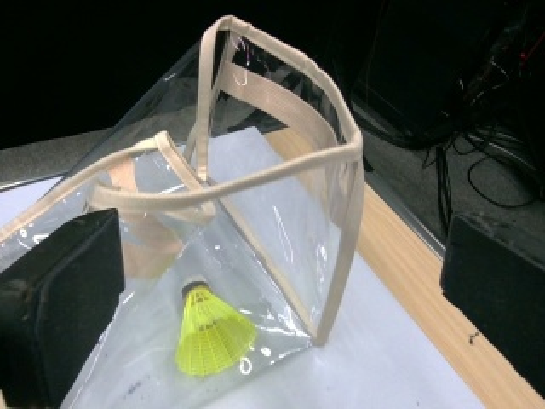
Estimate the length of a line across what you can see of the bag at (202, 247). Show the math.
True size ≈ 24.8 cm
Edges: (103, 143), (300, 350)
Size in the image = √((300 - 103)² + (350 - 143)²) = 286 px
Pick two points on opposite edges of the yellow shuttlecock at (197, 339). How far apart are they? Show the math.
True size ≈ 6.2 cm
Edges: (177, 363), (228, 305)
Size in the image = √((228 - 177)² + (363 - 305)²) = 77 px
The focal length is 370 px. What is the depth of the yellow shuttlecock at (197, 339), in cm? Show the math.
Depth = focal length × true size / size in the image = 370 × 6.2 / 77 = 29.8 cm
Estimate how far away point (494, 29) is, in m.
1.381
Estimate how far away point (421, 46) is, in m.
1.384
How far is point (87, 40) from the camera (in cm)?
103.4
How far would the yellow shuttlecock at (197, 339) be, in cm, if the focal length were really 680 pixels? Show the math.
Depth = focal length × true size / size in the image = 680 × 6.2 / 77 = 54.8 cm
